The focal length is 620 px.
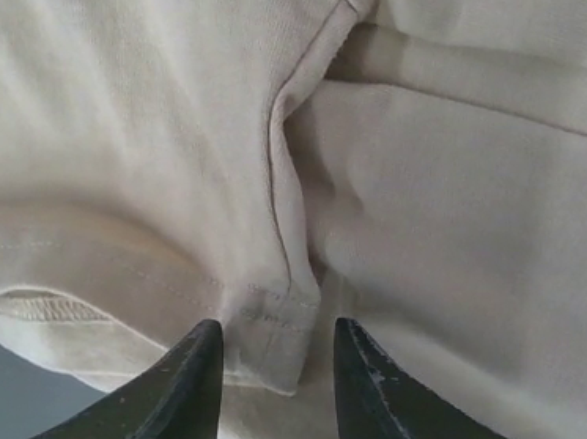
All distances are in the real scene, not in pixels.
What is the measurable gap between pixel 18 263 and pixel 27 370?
0.242 ft

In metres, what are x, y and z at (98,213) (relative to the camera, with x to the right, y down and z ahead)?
(-0.052, -0.002, 0.166)

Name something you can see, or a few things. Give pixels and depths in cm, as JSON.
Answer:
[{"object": "tan cloth", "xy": [499, 255], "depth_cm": 13.4}]

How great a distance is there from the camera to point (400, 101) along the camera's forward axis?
0.14 m

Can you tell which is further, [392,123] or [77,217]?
[77,217]

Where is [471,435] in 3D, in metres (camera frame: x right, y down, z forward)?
(0.024, 0.029, 0.080)

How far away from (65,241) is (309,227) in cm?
6.5

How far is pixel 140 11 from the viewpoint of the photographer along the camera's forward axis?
143 millimetres

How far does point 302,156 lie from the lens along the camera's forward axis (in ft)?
0.48

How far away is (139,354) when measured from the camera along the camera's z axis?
0.528 ft

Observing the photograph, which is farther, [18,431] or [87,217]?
[18,431]

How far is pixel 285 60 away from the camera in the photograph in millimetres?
127

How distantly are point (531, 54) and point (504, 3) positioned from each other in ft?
0.04

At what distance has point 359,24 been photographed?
0.434 feet

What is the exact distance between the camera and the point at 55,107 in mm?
162

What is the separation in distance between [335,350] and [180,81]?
0.07 metres

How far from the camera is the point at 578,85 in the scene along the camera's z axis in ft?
0.40

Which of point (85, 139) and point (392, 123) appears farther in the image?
point (85, 139)
